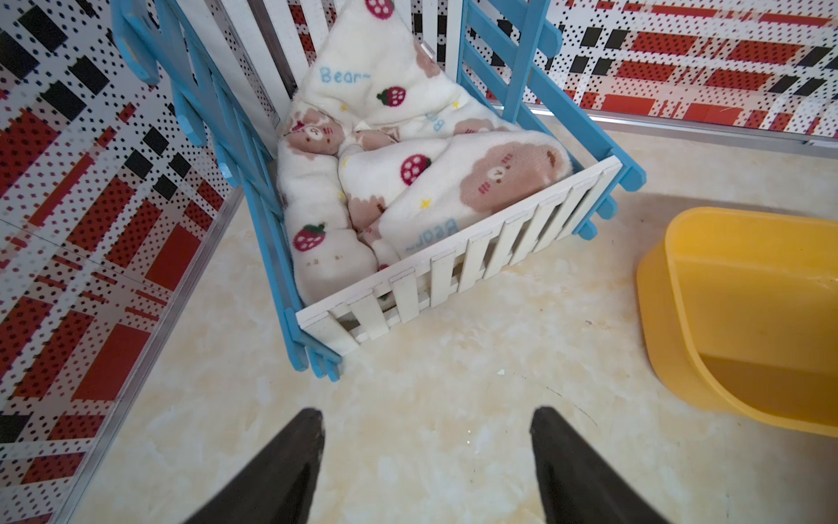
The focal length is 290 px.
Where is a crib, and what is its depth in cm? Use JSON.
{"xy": [327, 328], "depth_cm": 20.8}
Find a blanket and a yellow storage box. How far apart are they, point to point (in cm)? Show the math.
Blanket: at (400, 160), depth ≈ 28.1 cm
Yellow storage box: at (737, 279), depth ≈ 29.7 cm
Gap across the image ≈ 35.7 cm
Depth gap = 29.7 - 28.1 = 1.6 cm
Straight-line distance = sqrt(gap across the image^2 + depth gap^2) = sqrt(35.7^2 + 1.6^2) = 35.7 cm
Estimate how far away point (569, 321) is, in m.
0.29
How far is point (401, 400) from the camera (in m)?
0.26
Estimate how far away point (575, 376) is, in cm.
26.7
